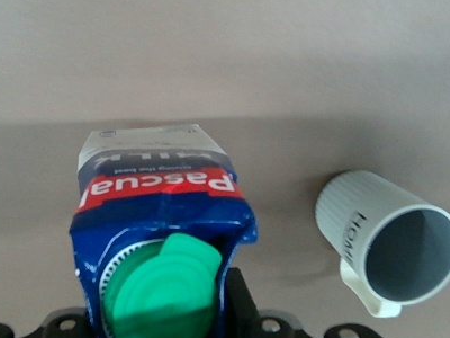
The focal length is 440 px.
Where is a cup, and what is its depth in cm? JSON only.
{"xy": [398, 245], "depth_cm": 38.3}
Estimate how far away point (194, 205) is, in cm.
12.5
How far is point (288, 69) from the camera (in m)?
0.374
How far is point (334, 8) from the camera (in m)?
0.367
